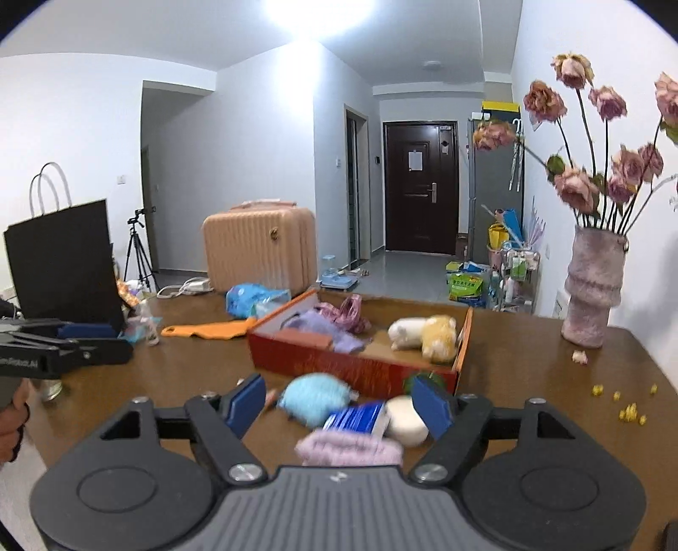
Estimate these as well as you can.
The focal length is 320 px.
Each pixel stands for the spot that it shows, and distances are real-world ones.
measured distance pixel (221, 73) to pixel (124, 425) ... 13.7ft.
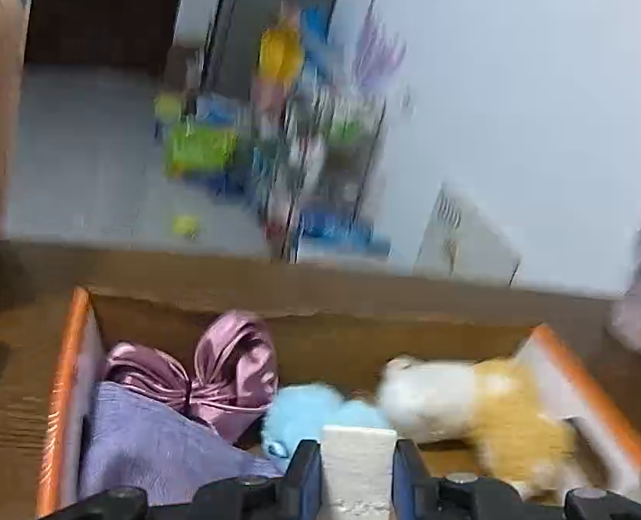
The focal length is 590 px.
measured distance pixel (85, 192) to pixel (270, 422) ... 7.7ft.
